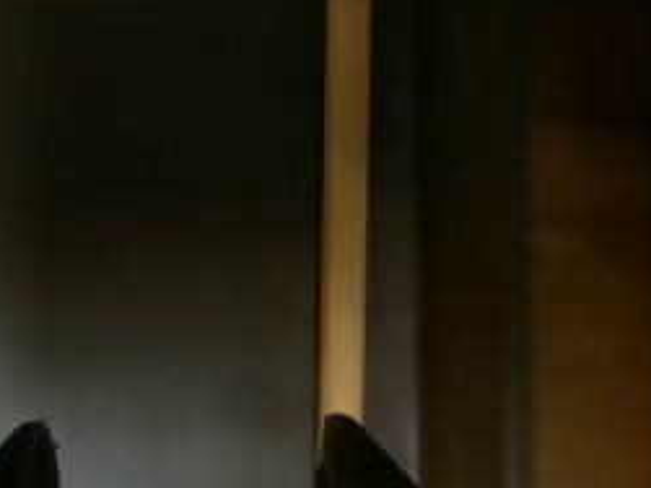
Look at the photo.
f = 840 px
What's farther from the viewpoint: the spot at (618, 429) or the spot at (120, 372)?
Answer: spot at (618, 429)
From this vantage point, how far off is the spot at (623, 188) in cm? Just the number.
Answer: 16.9
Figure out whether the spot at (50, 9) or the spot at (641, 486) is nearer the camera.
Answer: spot at (50, 9)
